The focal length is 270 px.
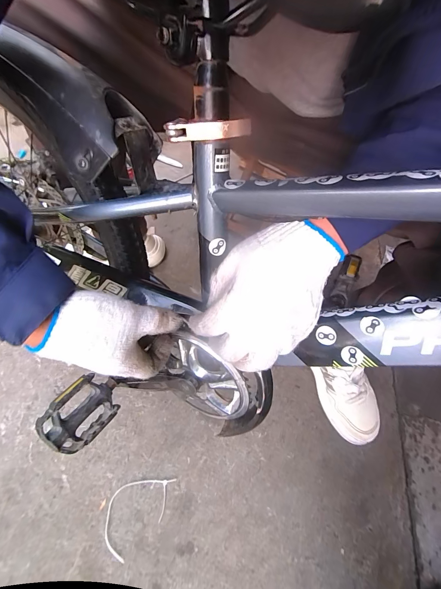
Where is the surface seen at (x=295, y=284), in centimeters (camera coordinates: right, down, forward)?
(6.7, -0.9, 24.6)

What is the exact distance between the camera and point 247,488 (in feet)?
1.798

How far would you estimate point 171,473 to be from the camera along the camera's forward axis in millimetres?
559

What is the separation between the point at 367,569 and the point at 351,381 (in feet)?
1.090

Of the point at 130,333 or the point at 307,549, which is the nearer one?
the point at 130,333

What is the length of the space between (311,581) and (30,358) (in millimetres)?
735

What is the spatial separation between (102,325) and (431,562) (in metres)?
0.719

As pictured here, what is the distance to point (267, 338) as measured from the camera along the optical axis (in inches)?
10.12

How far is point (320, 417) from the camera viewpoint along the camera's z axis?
59.8 cm

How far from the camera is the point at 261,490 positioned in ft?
1.794

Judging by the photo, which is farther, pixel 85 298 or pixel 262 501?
pixel 262 501

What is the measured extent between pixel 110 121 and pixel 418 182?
0.254 meters

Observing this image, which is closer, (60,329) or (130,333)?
(60,329)

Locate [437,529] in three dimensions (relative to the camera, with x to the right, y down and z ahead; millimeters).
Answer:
(414, 447, 522)

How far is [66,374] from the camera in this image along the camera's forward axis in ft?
2.117

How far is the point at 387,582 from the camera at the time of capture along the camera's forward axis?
0.483m

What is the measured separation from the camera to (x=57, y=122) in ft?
0.854

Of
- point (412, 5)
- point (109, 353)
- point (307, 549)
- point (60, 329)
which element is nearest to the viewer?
point (412, 5)

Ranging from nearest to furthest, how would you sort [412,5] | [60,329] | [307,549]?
[412,5] → [60,329] → [307,549]

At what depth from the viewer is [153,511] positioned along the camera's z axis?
1.752ft

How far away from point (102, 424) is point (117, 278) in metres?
0.224

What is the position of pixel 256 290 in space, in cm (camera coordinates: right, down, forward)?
(3.3, -0.4, 24.8)

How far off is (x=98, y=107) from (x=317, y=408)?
63.8 cm
